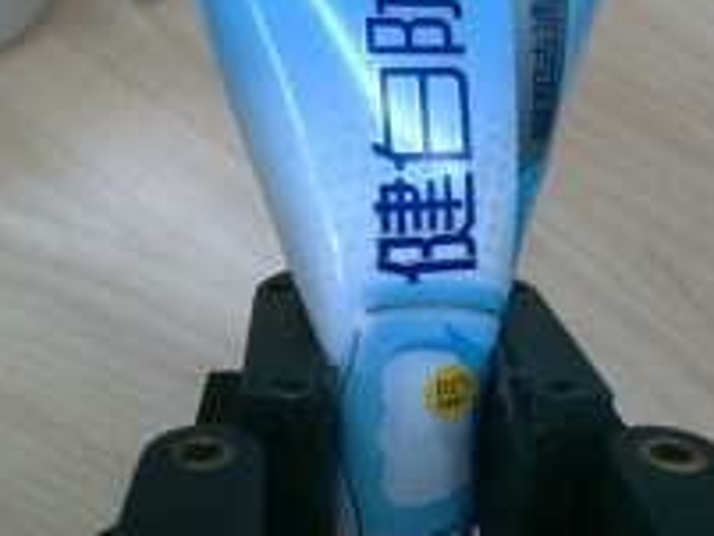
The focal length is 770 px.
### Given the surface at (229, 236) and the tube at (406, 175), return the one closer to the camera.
the tube at (406, 175)

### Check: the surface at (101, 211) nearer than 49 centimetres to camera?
yes

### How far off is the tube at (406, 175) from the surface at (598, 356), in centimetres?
~18.8 centimetres

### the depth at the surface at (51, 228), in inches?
~9.5 inches

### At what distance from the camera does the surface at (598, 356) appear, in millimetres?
~251 millimetres

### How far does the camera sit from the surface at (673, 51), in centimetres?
~28.5 centimetres

